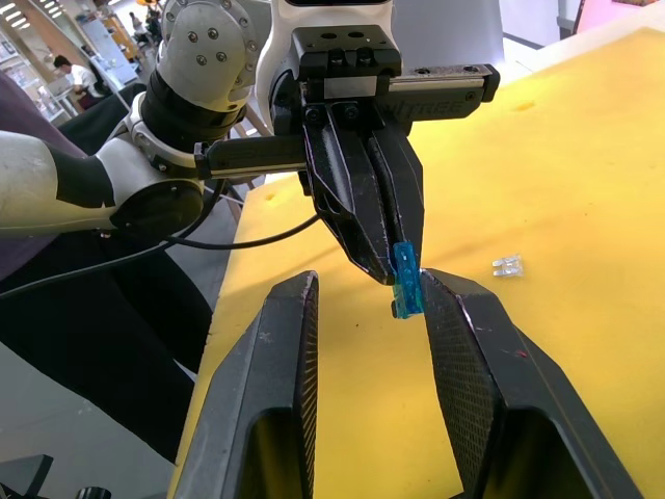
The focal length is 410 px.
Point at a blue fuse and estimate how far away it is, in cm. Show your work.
Position in the image: (407, 291)
Edge pixels: (408, 242), (408, 317)
Apparent size = 317 - 242 = 75 px
Actual size ~ 1.9 cm
Depth = focal length * actual size / apparent size = 410 * 1.9 / 75 = 10.4 cm
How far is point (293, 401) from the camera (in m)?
0.060
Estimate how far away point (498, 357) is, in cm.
6.4
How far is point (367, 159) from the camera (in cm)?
12.6
